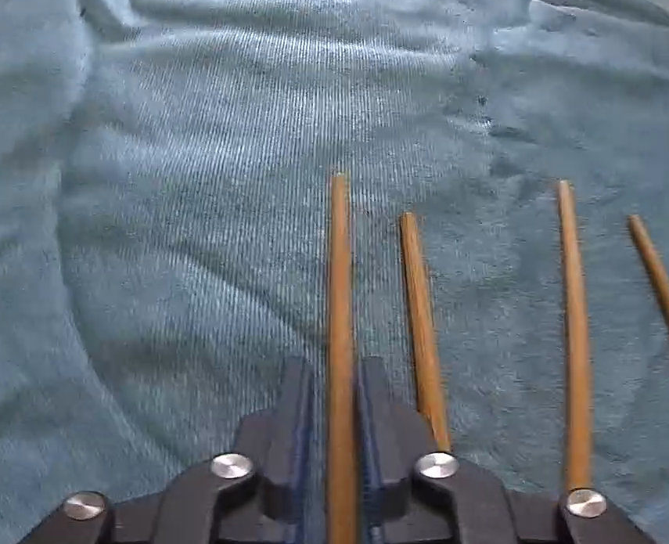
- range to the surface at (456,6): 22 cm
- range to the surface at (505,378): 14 cm
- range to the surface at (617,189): 18 cm
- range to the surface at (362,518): 12 cm
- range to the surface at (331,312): 14 cm
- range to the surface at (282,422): 10 cm
